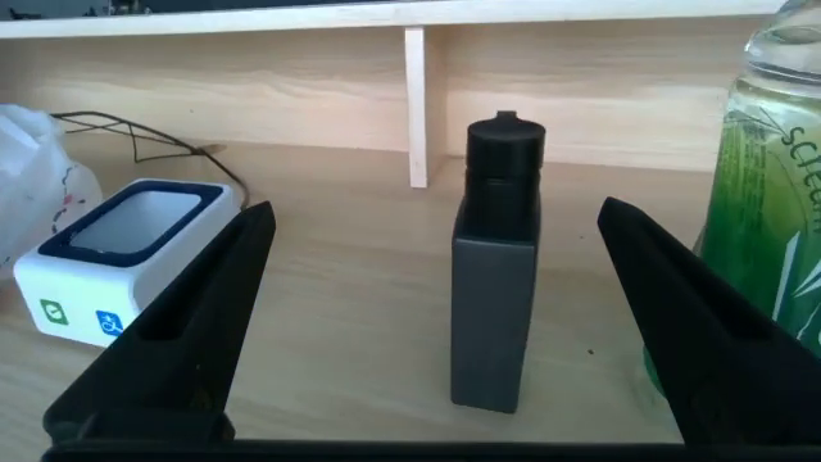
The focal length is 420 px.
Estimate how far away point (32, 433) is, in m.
0.226
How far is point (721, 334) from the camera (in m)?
0.074
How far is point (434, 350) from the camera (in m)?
0.256
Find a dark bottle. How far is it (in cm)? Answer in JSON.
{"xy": [497, 226], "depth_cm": 16.4}
